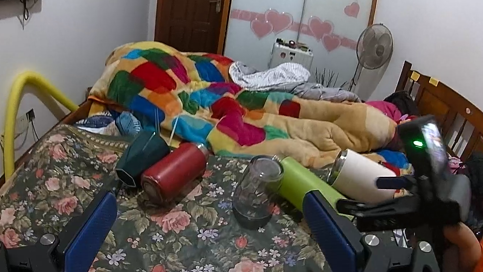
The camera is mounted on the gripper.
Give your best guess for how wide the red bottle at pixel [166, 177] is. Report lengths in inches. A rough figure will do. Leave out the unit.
2
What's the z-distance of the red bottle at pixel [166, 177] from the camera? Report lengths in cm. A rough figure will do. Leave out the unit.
32
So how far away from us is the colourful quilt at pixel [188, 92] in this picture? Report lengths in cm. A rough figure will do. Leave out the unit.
87
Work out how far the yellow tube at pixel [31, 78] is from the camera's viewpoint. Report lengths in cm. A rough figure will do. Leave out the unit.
92
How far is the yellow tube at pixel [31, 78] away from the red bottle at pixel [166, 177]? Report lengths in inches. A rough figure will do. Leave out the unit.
46
